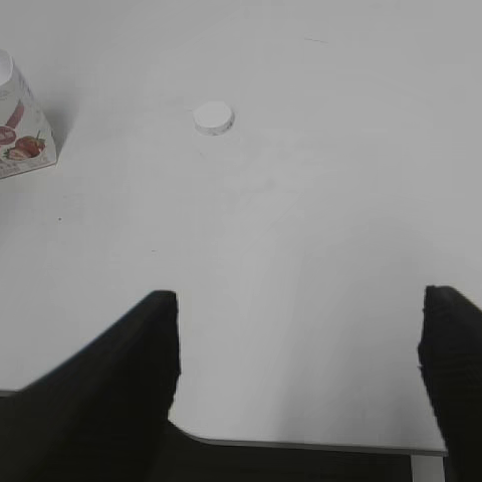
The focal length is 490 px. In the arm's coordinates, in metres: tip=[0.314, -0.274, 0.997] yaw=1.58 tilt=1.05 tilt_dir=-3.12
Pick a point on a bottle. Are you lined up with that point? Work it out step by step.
Bottle: at (19, 146)
Going straight down, the gripper lands at: (306, 480)
Gap right in the picture: about -0.237 m
Gap up in the picture: about 0.254 m
Picture right, in the arm's axes = (cos(yaw), sin(yaw)) = (cos(1.58), sin(1.58)) = (-0.009, 1.000)
Picture up, in the arm's axes = (-sin(yaw), cos(yaw)) = (-1.000, -0.009)
Move = gap right * picture right + gap up * picture up = -0.237 * (-0.009, 1.000) + 0.254 * (-1.000, -0.009) = (-0.252, -0.239) m
Target = tip + move = (0.314, -0.274) + (-0.252, -0.239) = (0.062, -0.513) m
Length of the move = sqrt((-0.252)^2 + (-0.239)^2) = 0.347 m
Lined up (within 0.02 m)? 0.347 >= 0.02, so no
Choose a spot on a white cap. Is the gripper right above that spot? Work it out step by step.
White cap: at (214, 117)
Going straight down, the gripper lands at: (306, 480)
Gap right in the picture: about -0.084 m
Gap up in the picture: about 0.325 m
Picture right, in the arm's axes = (cos(yaw), sin(yaw)) = (cos(1.58), sin(1.58)) = (-0.009, 1.000)
Picture up, in the arm's axes = (-sin(yaw), cos(yaw)) = (-1.000, -0.009)
Move = gap right * picture right + gap up * picture up = -0.084 * (-0.009, 1.000) + 0.325 * (-1.000, -0.009) = (-0.324, -0.087) m
Target = tip + move = (0.314, -0.274) + (-0.324, -0.087) = (-0.010, -0.361) m
Length of the move = sqrt((-0.324)^2 + (-0.087)^2) = 0.335 m
Lined up (within 0.02 m)? 0.335 >= 0.02, so no
